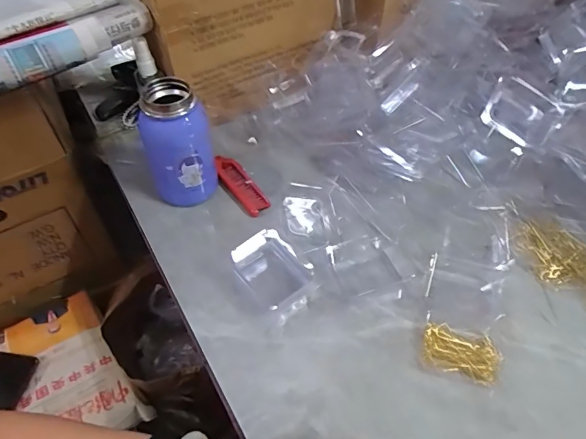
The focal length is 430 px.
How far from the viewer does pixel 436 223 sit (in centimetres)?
51.1

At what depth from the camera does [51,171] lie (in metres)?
0.609

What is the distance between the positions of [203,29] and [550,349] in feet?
1.721

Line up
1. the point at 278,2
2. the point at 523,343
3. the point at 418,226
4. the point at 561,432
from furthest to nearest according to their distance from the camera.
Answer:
the point at 278,2 > the point at 418,226 > the point at 523,343 > the point at 561,432

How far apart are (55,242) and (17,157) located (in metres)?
0.187

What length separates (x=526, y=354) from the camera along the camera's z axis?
411 mm

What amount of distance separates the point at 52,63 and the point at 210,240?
0.255 metres

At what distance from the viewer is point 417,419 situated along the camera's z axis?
1.214ft

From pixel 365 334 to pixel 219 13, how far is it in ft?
1.365

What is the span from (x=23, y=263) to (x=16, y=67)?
38.2cm

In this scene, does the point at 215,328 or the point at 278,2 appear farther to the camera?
the point at 278,2

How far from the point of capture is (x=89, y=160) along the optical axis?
62.3 centimetres

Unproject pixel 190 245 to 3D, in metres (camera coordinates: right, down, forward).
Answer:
(-0.120, 0.030, 0.498)

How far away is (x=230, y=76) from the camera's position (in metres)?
0.600

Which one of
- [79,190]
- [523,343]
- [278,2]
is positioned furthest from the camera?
[79,190]

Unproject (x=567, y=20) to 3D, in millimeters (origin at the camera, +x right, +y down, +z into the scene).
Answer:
(375, -272, 582)

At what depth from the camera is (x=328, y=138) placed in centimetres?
55.0

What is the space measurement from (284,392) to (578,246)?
0.371 m

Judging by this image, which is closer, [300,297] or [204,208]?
[300,297]

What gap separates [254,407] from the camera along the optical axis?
0.377 m

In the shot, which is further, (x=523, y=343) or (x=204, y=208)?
(x=204, y=208)

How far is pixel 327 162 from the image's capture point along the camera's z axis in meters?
0.553

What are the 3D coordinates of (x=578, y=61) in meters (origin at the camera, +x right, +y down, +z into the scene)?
(0.374, -0.207, 0.558)
